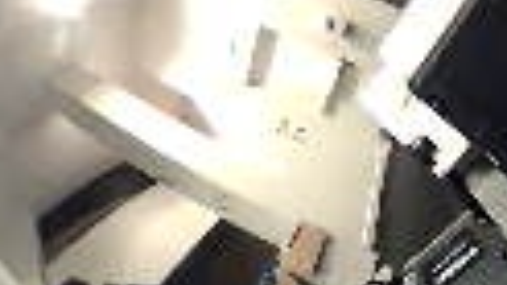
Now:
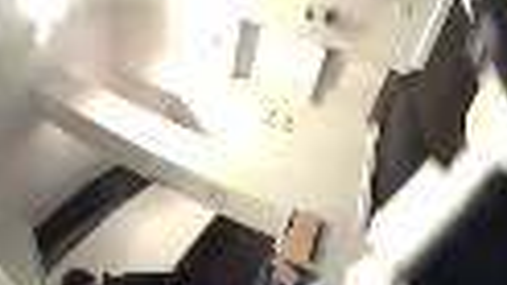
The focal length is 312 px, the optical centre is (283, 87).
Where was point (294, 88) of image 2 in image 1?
[308, 98]
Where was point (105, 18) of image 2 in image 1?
[123, 15]
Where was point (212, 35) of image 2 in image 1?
[229, 39]
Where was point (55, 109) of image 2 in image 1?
[67, 103]
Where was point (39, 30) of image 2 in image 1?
[56, 23]
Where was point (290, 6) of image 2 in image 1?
[310, 16]
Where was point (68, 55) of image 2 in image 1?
[83, 50]
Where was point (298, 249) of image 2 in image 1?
[302, 261]
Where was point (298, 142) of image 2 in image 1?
[309, 152]
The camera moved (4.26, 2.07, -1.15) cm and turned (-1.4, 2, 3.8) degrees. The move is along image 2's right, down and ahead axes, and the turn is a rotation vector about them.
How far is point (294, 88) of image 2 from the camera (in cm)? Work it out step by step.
Same point in image 1: (308, 98)
Lens distortion: small
With the camera's turn undone = (308, 98) rotated by (1.4, -2, -3.8) degrees = (297, 89)
Disparity in x = 297 - 294 = 3 px, too small to triangulate
Depth ≈ 414.1 cm
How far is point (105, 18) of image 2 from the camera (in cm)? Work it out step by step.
Same point in image 1: (123, 15)
Lens distortion: too large to triangulate
Depth ≈ 447.7 cm
